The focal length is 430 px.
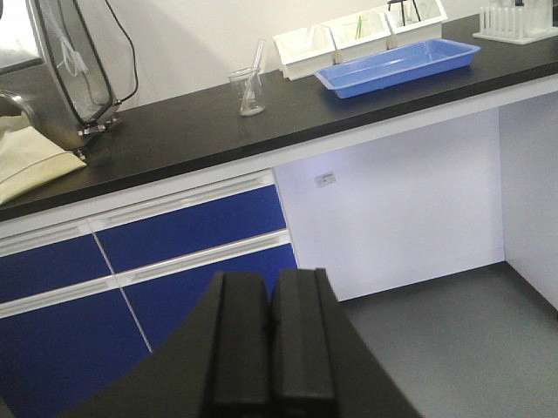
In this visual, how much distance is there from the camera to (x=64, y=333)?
0.96 meters

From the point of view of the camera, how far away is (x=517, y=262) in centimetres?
134.4

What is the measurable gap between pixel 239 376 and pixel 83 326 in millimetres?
1007

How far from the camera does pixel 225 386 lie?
0.07 metres

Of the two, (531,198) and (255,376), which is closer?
(255,376)

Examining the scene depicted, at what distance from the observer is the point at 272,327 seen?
0.304 ft

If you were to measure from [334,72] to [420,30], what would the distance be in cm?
30.6

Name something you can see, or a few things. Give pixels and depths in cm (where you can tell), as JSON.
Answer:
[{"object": "black counter", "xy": [175, 131]}, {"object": "blue cabinet drawers", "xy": [187, 230], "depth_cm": 91.0}]

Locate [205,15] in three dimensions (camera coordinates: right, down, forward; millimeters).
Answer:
(-211, -577, 1419)

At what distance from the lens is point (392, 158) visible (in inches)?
49.76

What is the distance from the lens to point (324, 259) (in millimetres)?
1386

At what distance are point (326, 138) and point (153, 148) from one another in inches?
15.56

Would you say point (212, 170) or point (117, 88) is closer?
point (212, 170)

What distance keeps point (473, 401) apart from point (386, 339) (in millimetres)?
286

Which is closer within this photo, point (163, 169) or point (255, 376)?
point (255, 376)

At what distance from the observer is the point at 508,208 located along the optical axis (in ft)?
4.30

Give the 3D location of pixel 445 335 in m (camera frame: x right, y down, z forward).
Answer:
(0.502, 0.415, 1.245)

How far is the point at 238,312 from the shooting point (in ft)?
0.32
